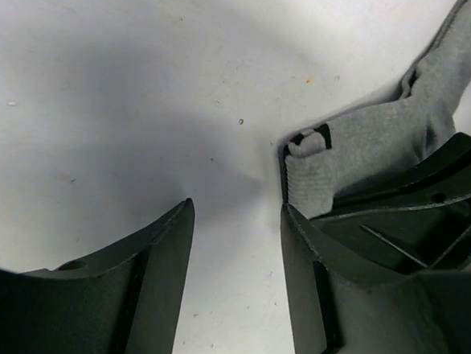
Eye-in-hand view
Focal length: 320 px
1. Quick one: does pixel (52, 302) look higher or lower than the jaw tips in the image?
Lower.
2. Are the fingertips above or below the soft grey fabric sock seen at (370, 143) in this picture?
Below.
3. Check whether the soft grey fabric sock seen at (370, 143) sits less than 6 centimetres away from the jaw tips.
No.
